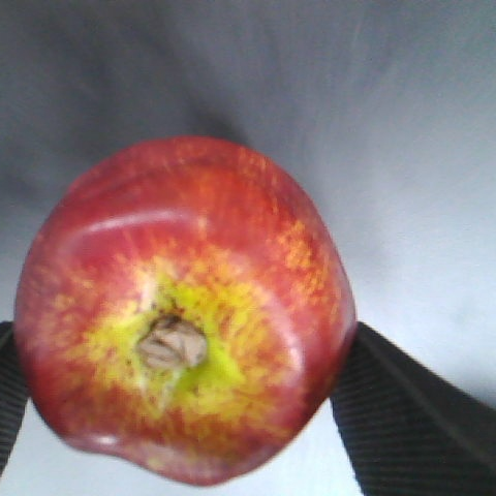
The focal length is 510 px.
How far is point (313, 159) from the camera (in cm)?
19.8
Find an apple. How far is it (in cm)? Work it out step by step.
Pixel: (185, 317)
Endpoints: (136, 463), (238, 146)
Span in pixels = √((238 - 136)² + (463 - 146)²) = 333 px
Physical span ≈ 7.0 cm
Distance from the camera = focal length · physical span / span in pixels = 510 · 7.0 / 333 = 10.7 cm
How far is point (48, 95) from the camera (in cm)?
20.9
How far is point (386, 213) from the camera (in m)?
0.197
